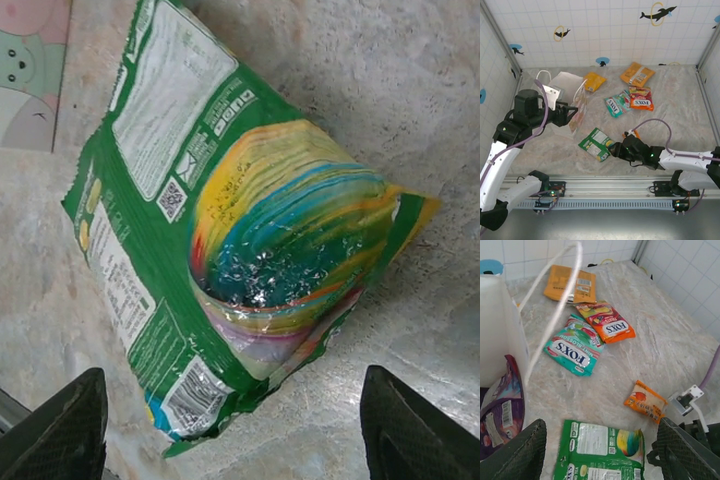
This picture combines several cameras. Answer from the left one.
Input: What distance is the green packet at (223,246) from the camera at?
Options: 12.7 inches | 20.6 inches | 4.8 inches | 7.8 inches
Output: 4.8 inches
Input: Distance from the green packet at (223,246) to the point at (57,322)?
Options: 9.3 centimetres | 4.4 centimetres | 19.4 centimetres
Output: 19.4 centimetres
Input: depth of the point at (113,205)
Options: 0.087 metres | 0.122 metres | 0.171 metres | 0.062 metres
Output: 0.171 metres
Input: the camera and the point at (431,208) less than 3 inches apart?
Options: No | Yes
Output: No
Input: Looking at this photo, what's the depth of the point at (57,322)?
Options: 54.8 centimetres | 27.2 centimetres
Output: 27.2 centimetres
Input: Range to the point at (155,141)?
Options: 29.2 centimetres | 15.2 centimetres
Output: 15.2 centimetres
